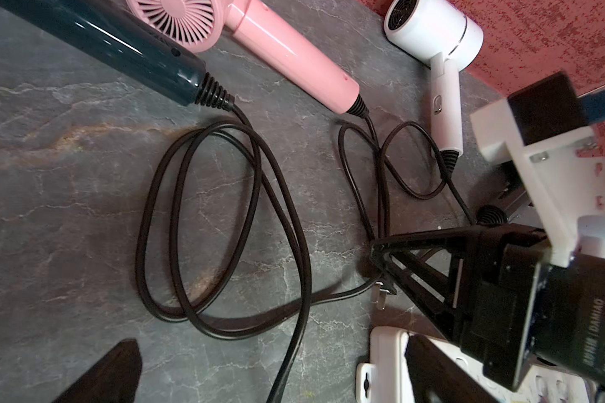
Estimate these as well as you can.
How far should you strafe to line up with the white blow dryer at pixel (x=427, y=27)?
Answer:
To be in line with the white blow dryer at pixel (x=427, y=27), the fingertips should slide 18.9 cm to the right.
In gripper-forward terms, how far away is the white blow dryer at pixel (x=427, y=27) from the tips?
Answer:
The remaining forward travel before the fingers are even with the white blow dryer at pixel (x=427, y=27) is 32.8 cm.
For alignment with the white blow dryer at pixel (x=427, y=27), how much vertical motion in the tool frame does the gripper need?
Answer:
On the wrist cam picture, the white blow dryer at pixel (x=427, y=27) is away from where the fingers aim, vertically, by 10.0 cm up.
